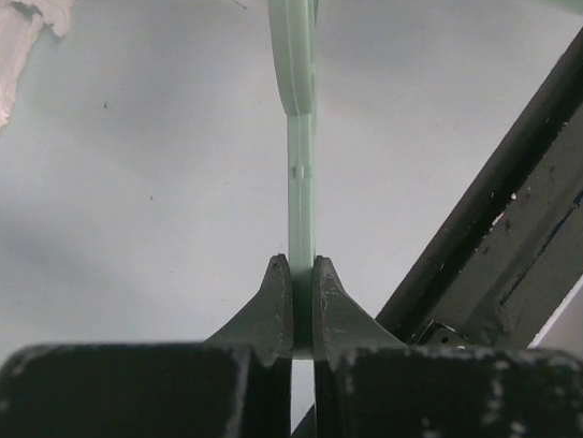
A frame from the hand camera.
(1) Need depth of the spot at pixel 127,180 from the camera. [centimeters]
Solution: 30.7 centimetres.
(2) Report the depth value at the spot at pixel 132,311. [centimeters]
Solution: 33.3 centimetres.
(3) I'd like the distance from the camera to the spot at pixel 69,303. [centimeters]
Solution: 32.3 centimetres.
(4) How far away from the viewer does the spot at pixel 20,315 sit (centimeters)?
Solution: 31.9 centimetres.
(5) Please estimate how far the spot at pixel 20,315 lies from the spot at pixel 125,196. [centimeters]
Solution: 11.8 centimetres.
